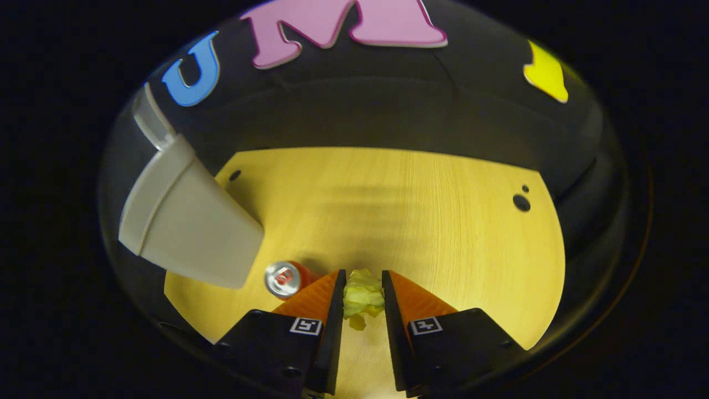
- closest to lens, the surface at (227,177) or the crumpled paper located at (363,296): The crumpled paper located at (363,296)
- depth to the surface at (265,240): 322 mm
- farther of the surface at (486,139) and the surface at (483,279): The surface at (486,139)
- farther item, the surface at (270,165) vs the surface at (466,222): The surface at (270,165)
- depth reading for the surface at (263,96): 326 mm
- real distance the crumpled paper located at (363,296) to the surface at (263,96): 499 mm
